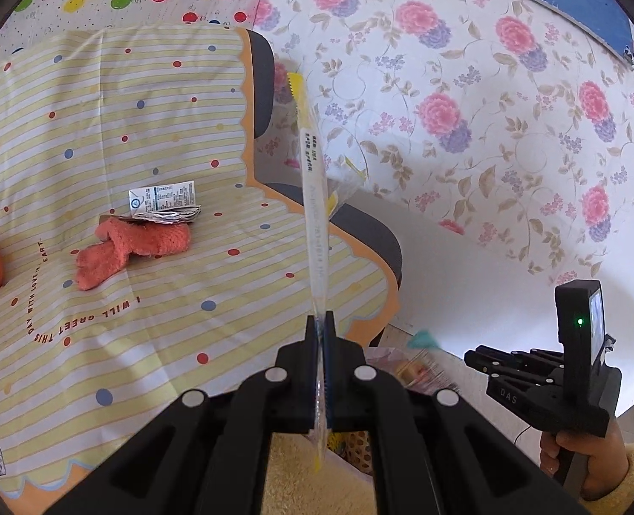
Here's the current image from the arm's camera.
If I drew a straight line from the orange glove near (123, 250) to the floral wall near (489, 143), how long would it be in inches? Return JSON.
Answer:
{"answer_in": 28.6}
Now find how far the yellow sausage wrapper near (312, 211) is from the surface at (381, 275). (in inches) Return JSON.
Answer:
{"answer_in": 9.4}
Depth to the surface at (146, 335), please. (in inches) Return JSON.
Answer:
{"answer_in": 7.3}
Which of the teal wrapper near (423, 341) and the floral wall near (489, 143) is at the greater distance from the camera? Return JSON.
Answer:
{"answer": "teal wrapper"}
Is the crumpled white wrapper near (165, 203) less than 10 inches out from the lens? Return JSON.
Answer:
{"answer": false}
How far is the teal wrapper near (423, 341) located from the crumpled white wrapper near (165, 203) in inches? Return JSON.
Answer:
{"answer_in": 33.7}
